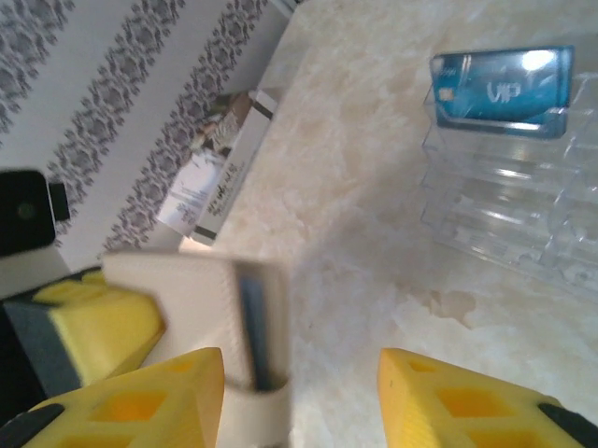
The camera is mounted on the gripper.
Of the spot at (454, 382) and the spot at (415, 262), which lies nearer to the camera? The spot at (454, 382)
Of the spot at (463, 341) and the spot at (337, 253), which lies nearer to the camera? The spot at (463, 341)
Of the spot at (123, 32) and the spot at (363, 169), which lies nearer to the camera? The spot at (363, 169)
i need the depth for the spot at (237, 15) 28.4 in
